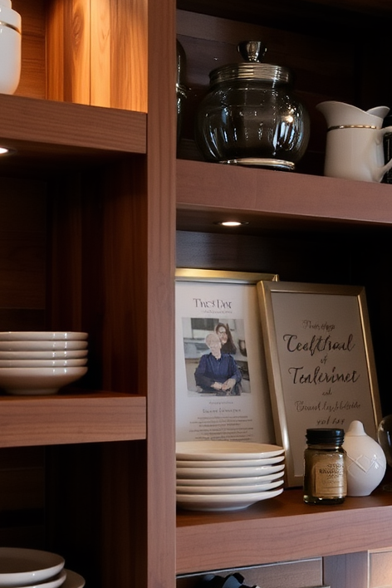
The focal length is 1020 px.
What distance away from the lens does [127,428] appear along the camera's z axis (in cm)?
122

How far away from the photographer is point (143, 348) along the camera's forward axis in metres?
1.23

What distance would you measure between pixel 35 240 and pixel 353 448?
56cm

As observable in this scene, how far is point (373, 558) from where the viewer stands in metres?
1.71

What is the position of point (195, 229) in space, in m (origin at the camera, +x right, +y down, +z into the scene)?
(0.00, -0.10, 1.62)

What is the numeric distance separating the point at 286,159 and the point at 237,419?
16.4 inches

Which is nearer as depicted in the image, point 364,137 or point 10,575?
point 10,575

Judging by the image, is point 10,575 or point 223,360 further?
point 223,360

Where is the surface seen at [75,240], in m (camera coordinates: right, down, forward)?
(-0.17, -0.07, 1.44)

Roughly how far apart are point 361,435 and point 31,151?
655 mm

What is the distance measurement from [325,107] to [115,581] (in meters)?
0.76

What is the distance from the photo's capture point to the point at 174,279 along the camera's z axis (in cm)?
132

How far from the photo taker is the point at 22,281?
148 cm

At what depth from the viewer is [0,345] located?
4.05ft

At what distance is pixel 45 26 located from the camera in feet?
4.96

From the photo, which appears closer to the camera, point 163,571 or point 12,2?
point 163,571

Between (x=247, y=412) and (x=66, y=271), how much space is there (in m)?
0.38

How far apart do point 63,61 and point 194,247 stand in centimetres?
36

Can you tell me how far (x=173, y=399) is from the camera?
4.06 ft

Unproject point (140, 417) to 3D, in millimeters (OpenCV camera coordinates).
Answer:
(-66, 149, 1222)

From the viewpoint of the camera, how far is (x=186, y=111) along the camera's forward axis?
1.55m
